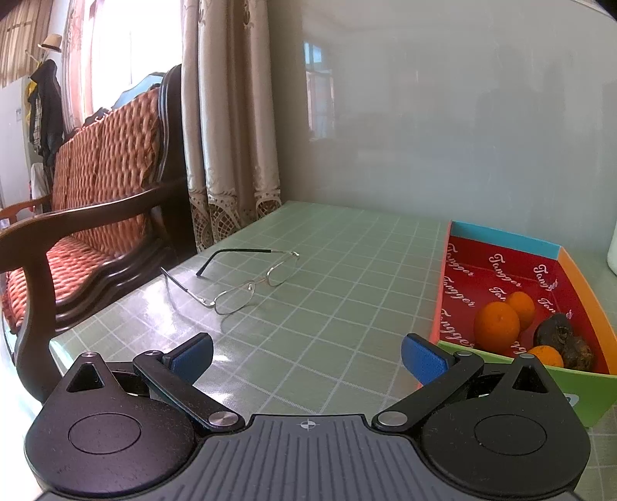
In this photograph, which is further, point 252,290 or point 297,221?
point 297,221

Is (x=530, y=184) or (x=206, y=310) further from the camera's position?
(x=530, y=184)

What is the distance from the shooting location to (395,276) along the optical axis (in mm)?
334

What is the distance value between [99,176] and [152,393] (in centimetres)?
110.7

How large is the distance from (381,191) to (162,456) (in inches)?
23.26

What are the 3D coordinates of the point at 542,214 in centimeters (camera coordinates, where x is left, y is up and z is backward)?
(-45.0, 10.0, -41.6)

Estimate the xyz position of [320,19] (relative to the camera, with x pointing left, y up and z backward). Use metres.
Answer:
(-0.025, 0.536, -0.454)

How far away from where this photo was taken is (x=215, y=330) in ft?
0.843

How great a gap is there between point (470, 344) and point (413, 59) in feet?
1.670

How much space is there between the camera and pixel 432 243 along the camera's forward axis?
1.374ft

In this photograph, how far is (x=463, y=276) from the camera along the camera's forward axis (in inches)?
12.78

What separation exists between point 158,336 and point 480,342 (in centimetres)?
29.2

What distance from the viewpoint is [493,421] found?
5.2 cm

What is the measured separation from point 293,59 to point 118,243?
2.448 feet

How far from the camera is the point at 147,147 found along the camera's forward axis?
2.074 ft

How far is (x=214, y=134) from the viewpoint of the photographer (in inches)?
20.97

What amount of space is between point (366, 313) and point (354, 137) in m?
0.418

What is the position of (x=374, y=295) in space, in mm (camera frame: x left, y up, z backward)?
(-69, -30, -303)

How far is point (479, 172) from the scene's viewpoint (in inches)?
18.00

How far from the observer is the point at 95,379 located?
7.2cm

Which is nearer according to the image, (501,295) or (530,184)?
(501,295)

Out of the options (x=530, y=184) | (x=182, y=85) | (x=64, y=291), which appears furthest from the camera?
(x=64, y=291)

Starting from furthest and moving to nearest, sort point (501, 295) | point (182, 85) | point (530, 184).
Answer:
point (182, 85) → point (530, 184) → point (501, 295)
